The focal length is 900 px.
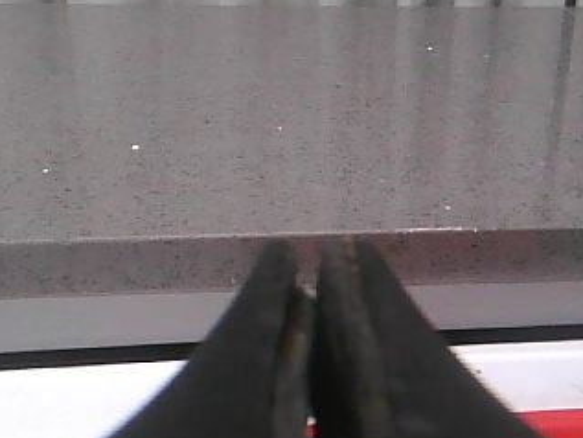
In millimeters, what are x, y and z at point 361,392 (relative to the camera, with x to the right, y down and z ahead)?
(7, 16, 87)

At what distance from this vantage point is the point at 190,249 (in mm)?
612

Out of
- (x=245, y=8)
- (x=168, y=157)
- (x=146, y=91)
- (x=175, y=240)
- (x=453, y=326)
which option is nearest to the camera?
(x=175, y=240)

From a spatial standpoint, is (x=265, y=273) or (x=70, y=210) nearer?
(x=265, y=273)

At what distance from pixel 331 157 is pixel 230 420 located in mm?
658

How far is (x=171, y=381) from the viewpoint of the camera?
0.087 meters

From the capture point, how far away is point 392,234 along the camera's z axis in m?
0.619

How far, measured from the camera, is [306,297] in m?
0.115

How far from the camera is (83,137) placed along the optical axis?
76.0 centimetres

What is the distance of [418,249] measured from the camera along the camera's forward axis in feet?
2.051

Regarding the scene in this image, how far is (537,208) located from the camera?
0.654 meters

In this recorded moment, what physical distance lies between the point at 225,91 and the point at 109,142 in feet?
0.532

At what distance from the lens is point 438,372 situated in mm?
88

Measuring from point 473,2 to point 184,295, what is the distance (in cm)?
75.3

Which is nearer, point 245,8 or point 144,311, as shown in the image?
point 144,311

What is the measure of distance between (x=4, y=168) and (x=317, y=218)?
249 mm

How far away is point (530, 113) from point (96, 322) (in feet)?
1.472

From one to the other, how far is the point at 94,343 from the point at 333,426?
0.564 meters

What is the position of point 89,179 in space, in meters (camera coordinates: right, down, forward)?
(-0.152, -0.030, 0.686)

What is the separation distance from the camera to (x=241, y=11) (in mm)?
1168

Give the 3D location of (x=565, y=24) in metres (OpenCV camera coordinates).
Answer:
(0.363, -0.255, 1.164)

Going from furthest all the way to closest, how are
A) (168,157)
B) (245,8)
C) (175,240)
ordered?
(245,8)
(168,157)
(175,240)

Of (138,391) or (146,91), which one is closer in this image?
(138,391)
